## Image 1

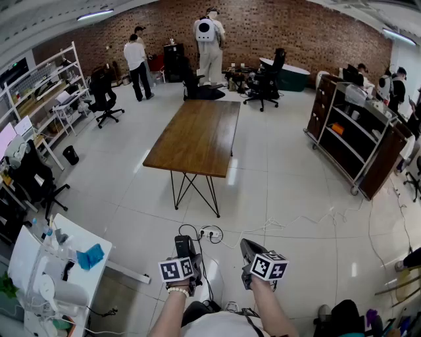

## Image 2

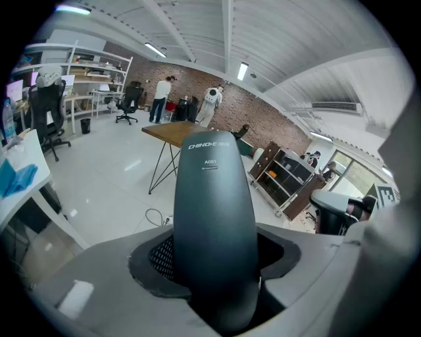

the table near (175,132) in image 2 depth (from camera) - 0.71 meters
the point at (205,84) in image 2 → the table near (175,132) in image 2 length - 3.68 meters
